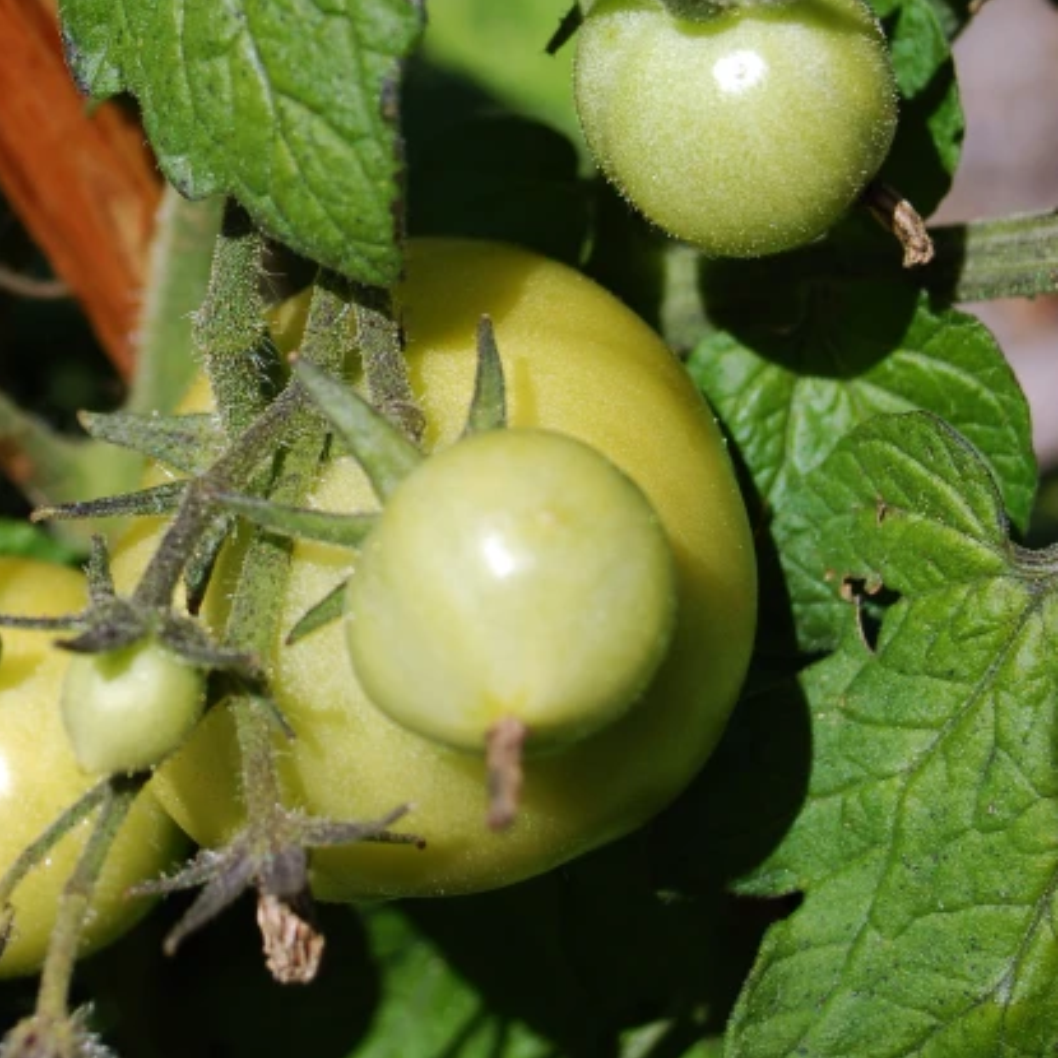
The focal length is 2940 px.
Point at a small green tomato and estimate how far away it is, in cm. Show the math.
Pixel: (511, 592)
Edge pixels: (358, 679), (653, 513)
Span in the image = sqrt((653 - 358)^2 + (679 - 513)^2) = 338 px
Actual span: about 2.7 cm
Depth = focal length * actual span / span in the image = 2940 * 2.7 / 338 = 23.5 cm
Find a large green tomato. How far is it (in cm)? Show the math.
Pixel: (442, 781)
Edge pixels: (360, 893), (636, 317)
Span in the image = sqrt((636 - 360)^2 + (893 - 317)^2) = 639 px
Actual span: about 5.9 cm
Depth = focal length * actual span / span in the image = 2940 * 5.9 / 639 = 27.1 cm
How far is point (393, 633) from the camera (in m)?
0.24
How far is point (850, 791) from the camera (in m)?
0.29
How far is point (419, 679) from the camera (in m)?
0.23
